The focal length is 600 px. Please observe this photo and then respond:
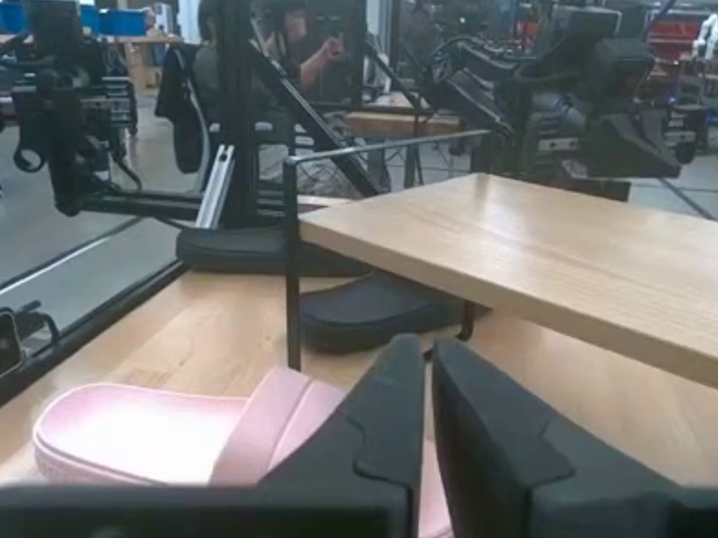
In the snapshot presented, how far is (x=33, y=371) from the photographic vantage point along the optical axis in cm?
44.1

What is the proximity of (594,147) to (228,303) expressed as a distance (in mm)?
373

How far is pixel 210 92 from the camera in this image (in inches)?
31.09

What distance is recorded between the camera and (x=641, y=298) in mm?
244

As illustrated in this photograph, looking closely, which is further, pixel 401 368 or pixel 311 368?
pixel 311 368

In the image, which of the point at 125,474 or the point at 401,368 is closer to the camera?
the point at 401,368

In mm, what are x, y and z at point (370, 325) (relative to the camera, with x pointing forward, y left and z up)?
(465, -9, -44)

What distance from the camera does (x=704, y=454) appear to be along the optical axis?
0.379 metres

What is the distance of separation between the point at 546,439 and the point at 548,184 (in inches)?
21.00

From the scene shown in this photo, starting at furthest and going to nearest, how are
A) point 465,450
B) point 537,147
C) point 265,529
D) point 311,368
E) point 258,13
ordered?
point 258,13
point 537,147
point 311,368
point 465,450
point 265,529

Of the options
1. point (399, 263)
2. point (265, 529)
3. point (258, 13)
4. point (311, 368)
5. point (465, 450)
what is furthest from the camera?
point (258, 13)

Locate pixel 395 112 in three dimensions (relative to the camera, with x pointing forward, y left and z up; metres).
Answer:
(2.019, -0.126, 0.529)

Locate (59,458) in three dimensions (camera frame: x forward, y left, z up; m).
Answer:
(0.310, 0.155, -0.098)

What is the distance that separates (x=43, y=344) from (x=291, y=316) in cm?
22.6

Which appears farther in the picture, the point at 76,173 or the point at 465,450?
the point at 76,173

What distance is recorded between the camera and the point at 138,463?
12.58 inches

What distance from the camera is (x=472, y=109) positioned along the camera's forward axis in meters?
0.789

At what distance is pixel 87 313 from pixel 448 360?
1.680 feet

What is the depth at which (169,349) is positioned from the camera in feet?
1.606

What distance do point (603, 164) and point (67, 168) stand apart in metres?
0.697

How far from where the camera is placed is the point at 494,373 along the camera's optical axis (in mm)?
90

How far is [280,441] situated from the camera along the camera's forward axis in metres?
0.286

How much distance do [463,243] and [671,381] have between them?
10.56 inches
